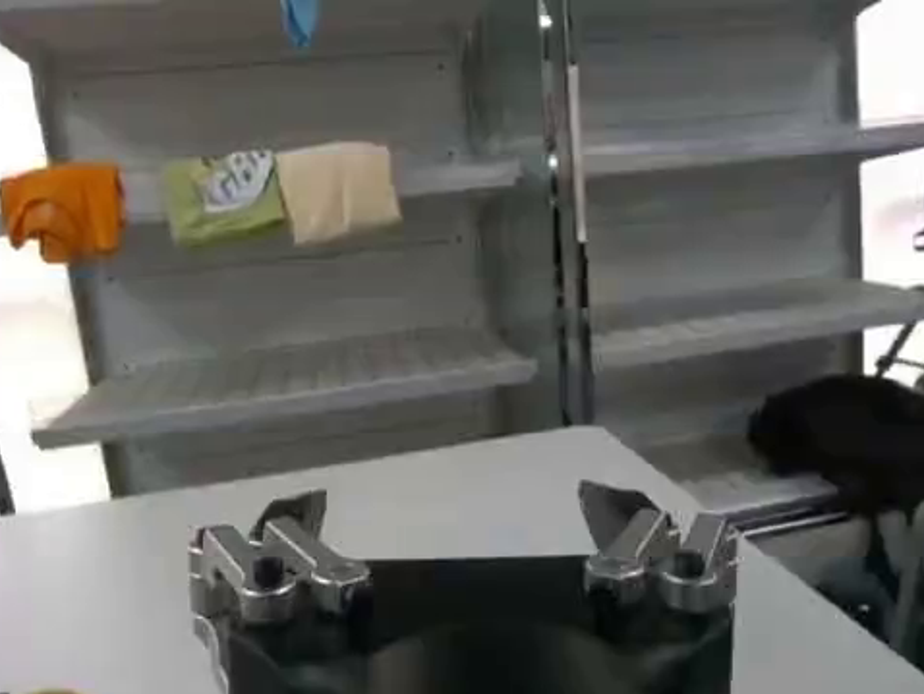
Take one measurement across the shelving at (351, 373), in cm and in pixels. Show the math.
True span ~ 87.2 cm
Opposite edges: (67, 411), (513, 352)
Span in the image = sqrt((513 - 67)**2 + (411 - 352)**2) = 450 px
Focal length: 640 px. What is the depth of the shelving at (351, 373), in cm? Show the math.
Distance from the camera = focal length * true span / span in the image = 640 * 87.2 / 450 = 124.0 cm
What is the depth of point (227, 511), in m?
0.570
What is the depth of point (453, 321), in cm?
156.2
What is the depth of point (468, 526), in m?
0.499
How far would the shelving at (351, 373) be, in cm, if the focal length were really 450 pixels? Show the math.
Distance from the camera = focal length * true span / span in the image = 450 * 87.2 / 450 = 87.2 cm
